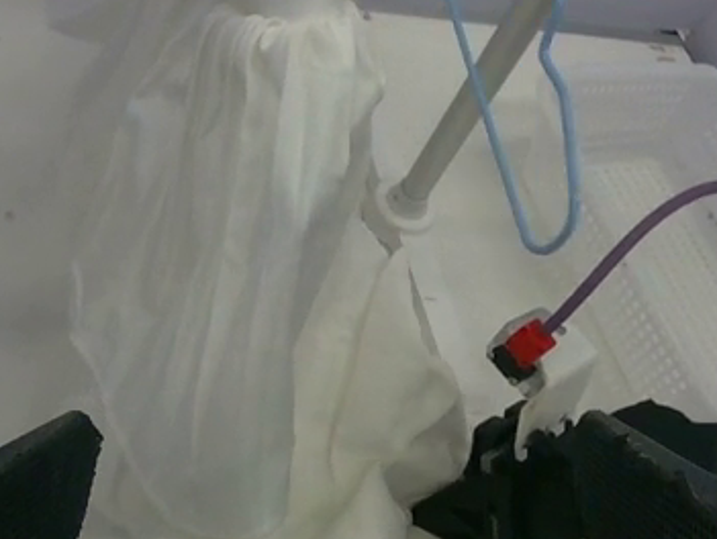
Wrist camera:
(1) Is point x=383, y=11 more in the foreground than point x=68, y=370?
Solution: no
(2) Camera-to-point x=715, y=166 range (mm)? Number only.
Solution: 810
(3) Point x=677, y=388 is how far from the camera (mm)? Number only.
Solution: 608
(4) How far from the camera would you say point x=358, y=358 is (mm)? Number only.
Solution: 557
(5) What distance separates point x=37, y=241 from the camera (mm)? Number only.
Solution: 564
(6) how far away is point x=68, y=370 from point x=383, y=11
I need it in mm. Number only.
Solution: 532
(7) Please report the distance between the lens and point x=511, y=84. I need it in mm. Number only.
Solution: 846
(8) how far away is point x=715, y=166 from point x=358, y=358
I need it in mm. Number only.
Solution: 472
